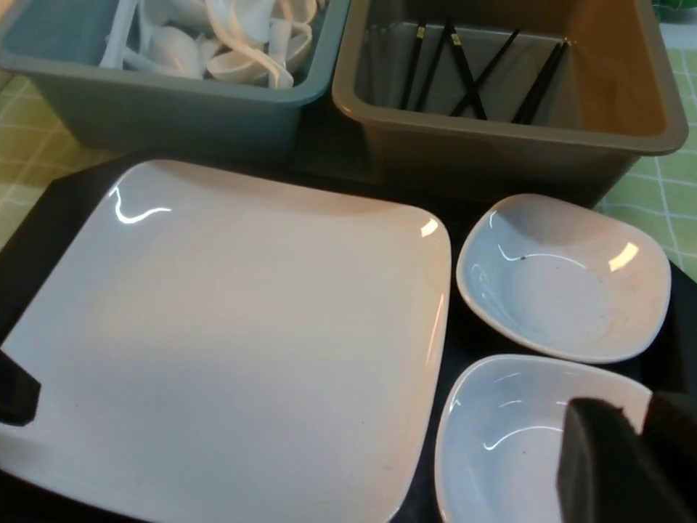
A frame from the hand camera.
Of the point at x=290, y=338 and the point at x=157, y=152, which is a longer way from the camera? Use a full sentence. Checking the point at x=290, y=338 against the point at x=157, y=152, the farther from the camera turns out to be the point at x=157, y=152.
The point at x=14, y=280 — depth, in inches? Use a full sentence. From the lens, the point at x=14, y=280 is about 15.9 inches away.
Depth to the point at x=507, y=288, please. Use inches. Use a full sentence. The camera sees the point at x=507, y=288 at a depth of 16.6 inches.
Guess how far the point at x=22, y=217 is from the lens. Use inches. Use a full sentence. From the viewpoint of this photo, the point at x=22, y=217 is 18.7 inches away.
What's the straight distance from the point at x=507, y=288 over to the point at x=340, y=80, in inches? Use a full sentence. As the crow flies, the point at x=507, y=288 to the point at x=340, y=80 is 6.8 inches.
